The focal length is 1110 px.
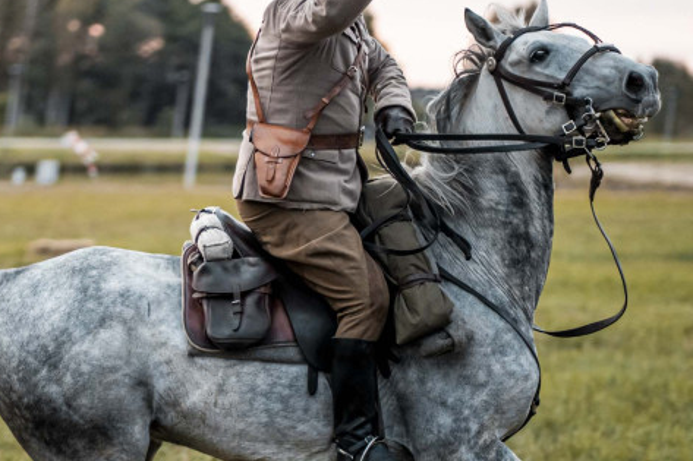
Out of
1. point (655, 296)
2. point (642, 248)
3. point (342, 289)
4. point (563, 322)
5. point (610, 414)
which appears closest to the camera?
point (342, 289)

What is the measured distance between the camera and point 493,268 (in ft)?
16.4

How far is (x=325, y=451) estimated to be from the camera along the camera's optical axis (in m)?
4.69

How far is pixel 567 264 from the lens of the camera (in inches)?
836

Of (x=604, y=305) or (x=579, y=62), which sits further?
(x=604, y=305)

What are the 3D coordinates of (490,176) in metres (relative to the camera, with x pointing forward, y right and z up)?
(5.08, 0.63, 0.24)

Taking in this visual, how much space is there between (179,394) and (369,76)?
1.66 meters

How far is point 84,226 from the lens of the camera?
83.5 ft

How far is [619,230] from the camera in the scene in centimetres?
2975

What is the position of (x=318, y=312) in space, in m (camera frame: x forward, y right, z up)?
(4.68, -0.12, -0.35)

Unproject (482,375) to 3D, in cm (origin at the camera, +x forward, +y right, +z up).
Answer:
(473, 56, -61)

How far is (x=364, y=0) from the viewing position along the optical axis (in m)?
4.10

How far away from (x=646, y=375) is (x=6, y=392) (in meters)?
8.49

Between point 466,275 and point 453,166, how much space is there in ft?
1.73

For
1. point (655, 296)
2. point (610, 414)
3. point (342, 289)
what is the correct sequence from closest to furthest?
point (342, 289), point (610, 414), point (655, 296)

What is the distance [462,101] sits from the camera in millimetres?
5152

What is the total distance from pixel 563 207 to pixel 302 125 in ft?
125

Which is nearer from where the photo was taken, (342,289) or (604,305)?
(342,289)

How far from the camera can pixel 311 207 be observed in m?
4.63

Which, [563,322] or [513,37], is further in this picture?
[563,322]

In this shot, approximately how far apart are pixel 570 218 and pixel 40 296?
2986 cm

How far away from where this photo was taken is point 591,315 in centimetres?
1536

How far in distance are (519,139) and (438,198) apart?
43 cm
